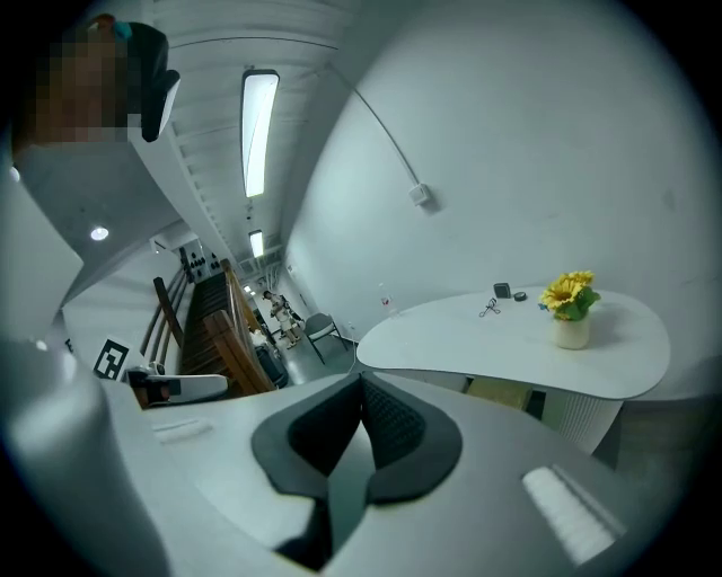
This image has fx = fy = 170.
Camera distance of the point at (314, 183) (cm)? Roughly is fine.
~150cm

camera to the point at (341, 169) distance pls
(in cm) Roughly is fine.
~114cm

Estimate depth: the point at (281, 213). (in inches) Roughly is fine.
~106in

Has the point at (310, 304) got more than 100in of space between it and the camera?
yes

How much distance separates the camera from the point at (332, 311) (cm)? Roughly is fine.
~280cm

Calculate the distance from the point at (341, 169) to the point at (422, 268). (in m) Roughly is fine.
~0.96m

